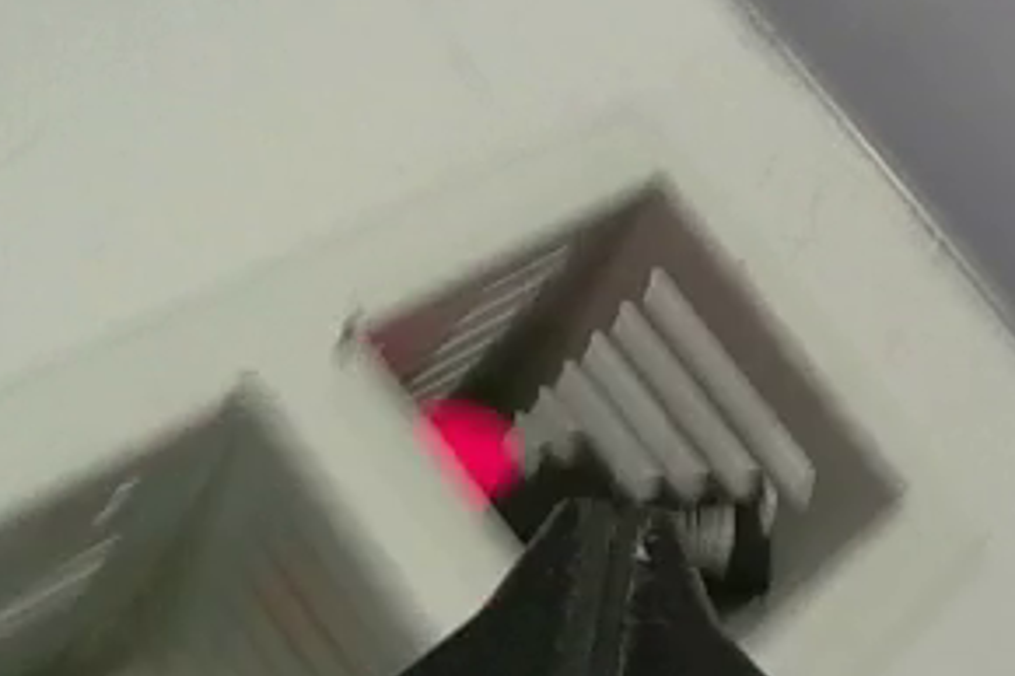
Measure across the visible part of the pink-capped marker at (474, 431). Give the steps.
True size ≈ 1.7 cm
Endpoints: (451, 400), (514, 485)
Size in the image = √((514 - 451)² + (485 - 400)²) = 106 px
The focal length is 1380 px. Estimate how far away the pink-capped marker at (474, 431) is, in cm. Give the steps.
Depth = focal length · true size / size in the image = 1380 · 1.7 / 106 = 22.1 cm
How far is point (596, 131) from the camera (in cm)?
24.6
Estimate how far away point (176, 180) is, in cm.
35.0
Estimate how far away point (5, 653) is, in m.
0.212
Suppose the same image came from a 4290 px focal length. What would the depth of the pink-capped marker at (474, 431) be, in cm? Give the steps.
Depth = focal length · true size / size in the image = 4290 · 1.7 / 106 = 68.8 cm
